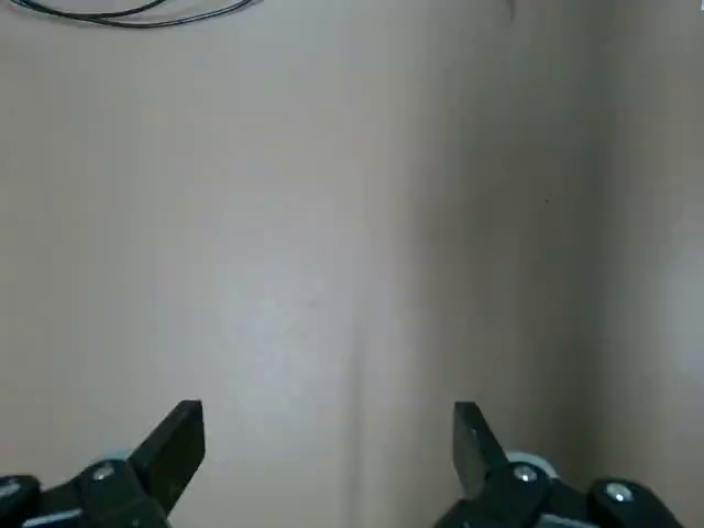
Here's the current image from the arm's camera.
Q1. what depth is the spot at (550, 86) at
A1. Looks like 60.1 cm.

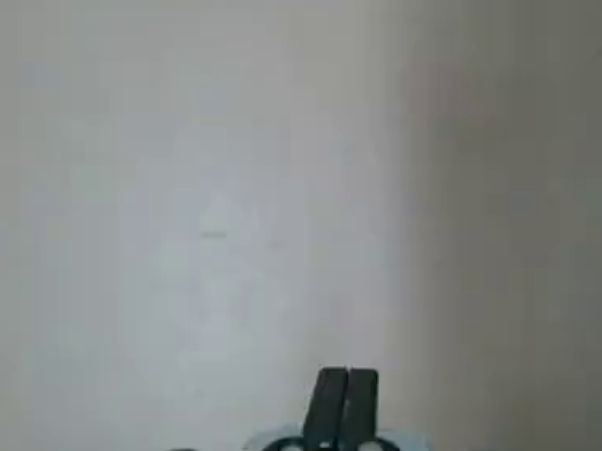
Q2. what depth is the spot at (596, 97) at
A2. Looks like 50.3 cm.

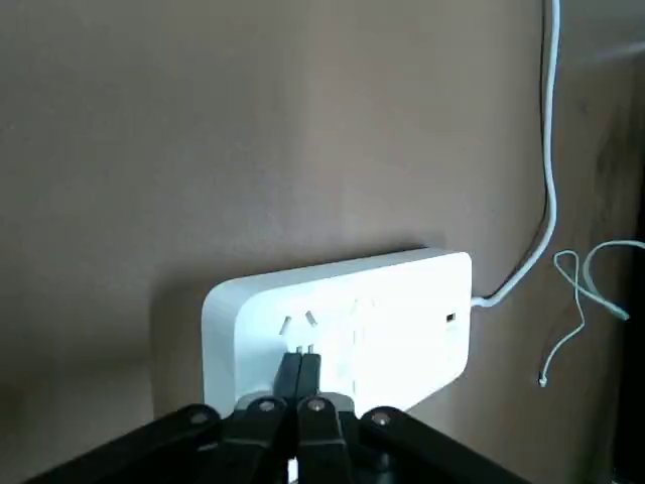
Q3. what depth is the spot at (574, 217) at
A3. Looks like 53.9 cm.

